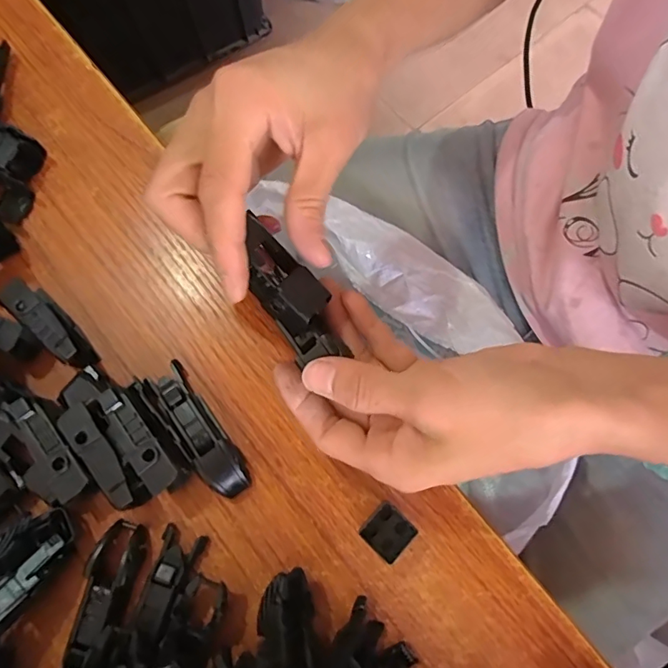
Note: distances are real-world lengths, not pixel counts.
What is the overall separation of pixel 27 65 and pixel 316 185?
23.3 centimetres

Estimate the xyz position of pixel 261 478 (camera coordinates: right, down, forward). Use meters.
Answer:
(-0.036, 0.071, 0.244)

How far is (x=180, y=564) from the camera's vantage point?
22.1 centimetres

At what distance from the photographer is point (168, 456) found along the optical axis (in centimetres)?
22.2

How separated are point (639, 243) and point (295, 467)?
8.46 inches

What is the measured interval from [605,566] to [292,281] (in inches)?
11.94

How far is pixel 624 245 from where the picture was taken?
0.917 ft

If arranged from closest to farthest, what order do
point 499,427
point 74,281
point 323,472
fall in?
point 499,427 → point 323,472 → point 74,281

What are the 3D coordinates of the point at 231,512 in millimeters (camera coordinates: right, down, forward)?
(-49, 87, 239)

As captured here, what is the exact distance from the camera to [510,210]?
0.386 metres

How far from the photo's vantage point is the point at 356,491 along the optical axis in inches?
9.42

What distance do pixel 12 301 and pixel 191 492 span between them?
5.06 inches

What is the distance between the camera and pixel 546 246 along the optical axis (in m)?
0.341

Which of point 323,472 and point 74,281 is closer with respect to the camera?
point 323,472

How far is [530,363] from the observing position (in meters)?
0.195

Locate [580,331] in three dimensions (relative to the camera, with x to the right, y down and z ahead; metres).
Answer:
(0.164, -0.002, 0.329)

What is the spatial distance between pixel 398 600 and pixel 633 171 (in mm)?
244

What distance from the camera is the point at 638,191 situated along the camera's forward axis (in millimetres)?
253

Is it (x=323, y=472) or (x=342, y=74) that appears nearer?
(x=342, y=74)

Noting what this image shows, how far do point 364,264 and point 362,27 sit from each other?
168 mm

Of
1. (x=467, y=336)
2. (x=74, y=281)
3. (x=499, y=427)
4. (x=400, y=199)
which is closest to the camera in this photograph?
(x=499, y=427)

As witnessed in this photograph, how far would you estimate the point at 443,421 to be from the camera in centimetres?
17.7
